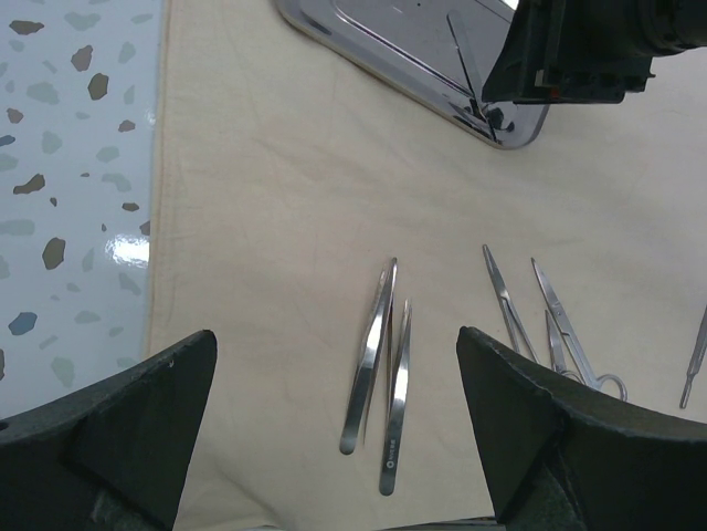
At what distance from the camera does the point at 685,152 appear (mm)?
approx. 404 millimetres
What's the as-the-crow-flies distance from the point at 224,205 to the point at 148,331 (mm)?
approx. 95 millimetres
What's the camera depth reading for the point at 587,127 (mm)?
approx. 381 millimetres
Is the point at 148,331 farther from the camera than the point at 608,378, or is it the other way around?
the point at 608,378
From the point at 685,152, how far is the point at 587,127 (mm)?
approx. 109 millimetres
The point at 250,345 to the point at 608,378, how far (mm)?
approx. 276 millimetres
